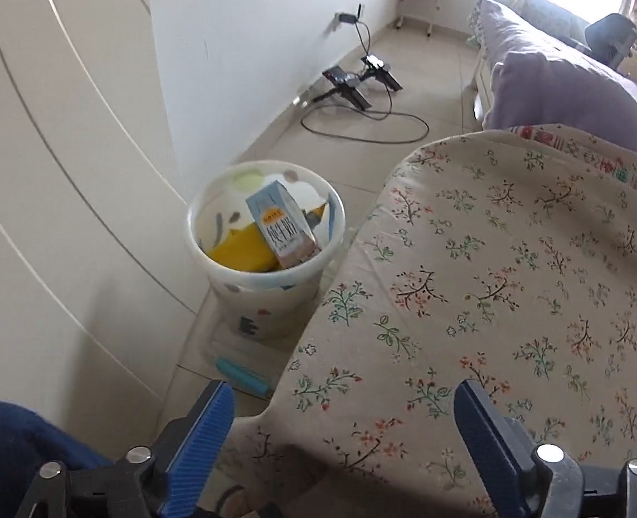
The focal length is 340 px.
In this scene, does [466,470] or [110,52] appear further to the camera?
[110,52]

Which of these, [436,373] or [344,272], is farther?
[344,272]

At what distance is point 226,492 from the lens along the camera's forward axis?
0.447 metres

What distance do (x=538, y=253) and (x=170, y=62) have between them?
2.137ft

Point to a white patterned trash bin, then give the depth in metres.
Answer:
[266,285], 0.365 metres

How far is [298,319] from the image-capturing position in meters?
0.463

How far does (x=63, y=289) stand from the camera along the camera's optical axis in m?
0.286

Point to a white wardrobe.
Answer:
[20,167]

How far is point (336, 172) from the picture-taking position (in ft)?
3.174

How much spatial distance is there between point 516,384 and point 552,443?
6.9 centimetres

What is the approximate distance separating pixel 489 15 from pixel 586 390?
160.4cm

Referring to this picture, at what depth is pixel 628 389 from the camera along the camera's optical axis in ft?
0.816

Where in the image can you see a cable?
(390, 101)

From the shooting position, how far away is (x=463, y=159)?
450 millimetres

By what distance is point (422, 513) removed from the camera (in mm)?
223

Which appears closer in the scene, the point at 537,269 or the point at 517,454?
the point at 517,454

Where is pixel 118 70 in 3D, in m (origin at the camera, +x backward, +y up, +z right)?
(-0.289, 0.212, -0.222)

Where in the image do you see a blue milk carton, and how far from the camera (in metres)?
[286, 226], 0.417 metres

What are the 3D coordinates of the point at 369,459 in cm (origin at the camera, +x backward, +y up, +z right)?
(-22.3, -15.0, 3.6)

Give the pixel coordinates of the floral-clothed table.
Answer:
(512, 296)

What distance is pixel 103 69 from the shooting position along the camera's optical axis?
267mm

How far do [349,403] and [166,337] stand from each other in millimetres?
396
